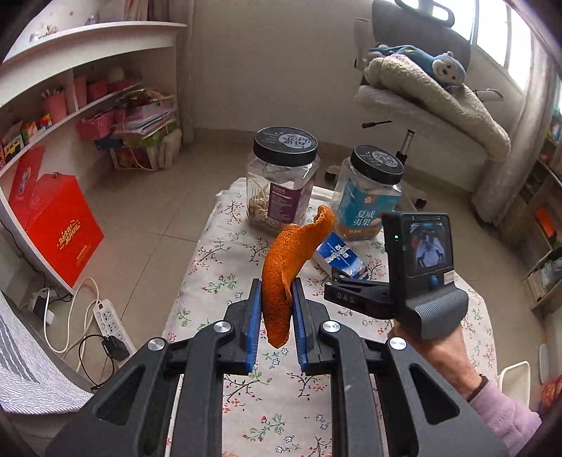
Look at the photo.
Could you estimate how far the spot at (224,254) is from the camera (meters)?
0.344 m
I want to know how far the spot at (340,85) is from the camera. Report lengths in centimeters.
89.2 cm
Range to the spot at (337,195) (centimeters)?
38.9 cm
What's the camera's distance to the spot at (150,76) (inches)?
31.1 in
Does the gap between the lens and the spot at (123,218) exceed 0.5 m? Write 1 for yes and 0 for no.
1
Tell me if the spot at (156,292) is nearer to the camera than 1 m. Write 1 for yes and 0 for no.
1
